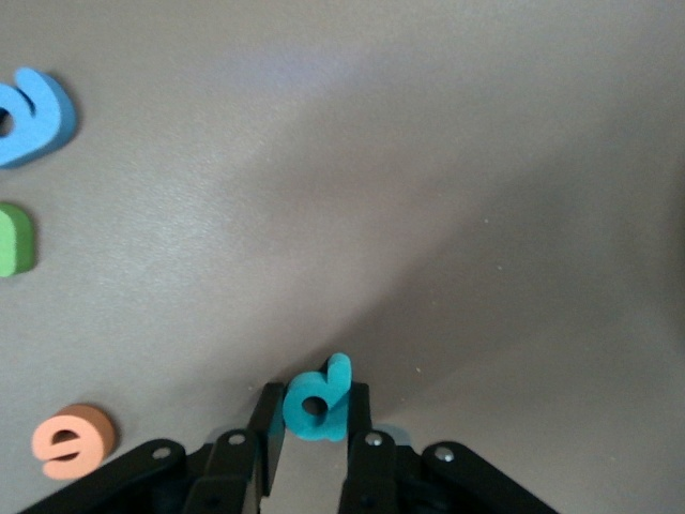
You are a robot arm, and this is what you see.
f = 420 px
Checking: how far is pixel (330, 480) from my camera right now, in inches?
roughly 6.6 in
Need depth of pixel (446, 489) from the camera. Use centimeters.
roughly 10.0 cm
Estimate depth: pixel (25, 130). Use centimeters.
roughly 13.4 cm
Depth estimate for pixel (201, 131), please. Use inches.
roughly 5.7 in
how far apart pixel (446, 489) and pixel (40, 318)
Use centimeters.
roughly 15.2 cm
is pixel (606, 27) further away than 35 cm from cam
no
